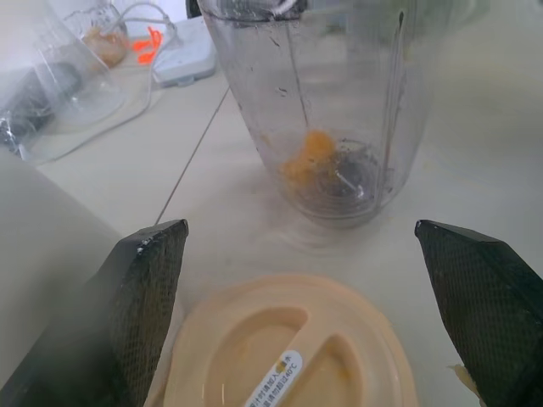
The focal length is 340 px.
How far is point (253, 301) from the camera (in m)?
0.200
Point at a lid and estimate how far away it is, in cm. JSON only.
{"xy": [289, 352], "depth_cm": 16.9}
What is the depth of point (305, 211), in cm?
24.8
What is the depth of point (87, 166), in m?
0.372
